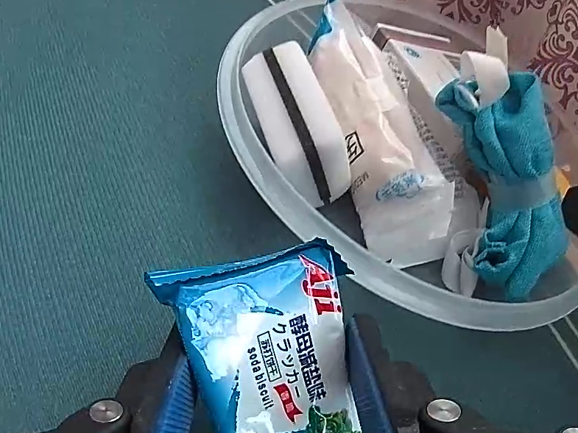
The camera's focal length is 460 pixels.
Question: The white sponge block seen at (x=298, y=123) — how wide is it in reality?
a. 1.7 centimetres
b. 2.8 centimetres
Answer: b. 2.8 centimetres

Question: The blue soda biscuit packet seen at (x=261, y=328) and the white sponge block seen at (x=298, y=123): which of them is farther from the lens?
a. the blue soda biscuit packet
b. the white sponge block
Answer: b. the white sponge block

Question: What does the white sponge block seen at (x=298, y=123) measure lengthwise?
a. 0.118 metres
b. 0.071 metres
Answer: b. 0.071 metres

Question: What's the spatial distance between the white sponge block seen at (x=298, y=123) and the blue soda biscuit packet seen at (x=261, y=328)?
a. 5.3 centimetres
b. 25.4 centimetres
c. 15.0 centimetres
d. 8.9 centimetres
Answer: d. 8.9 centimetres

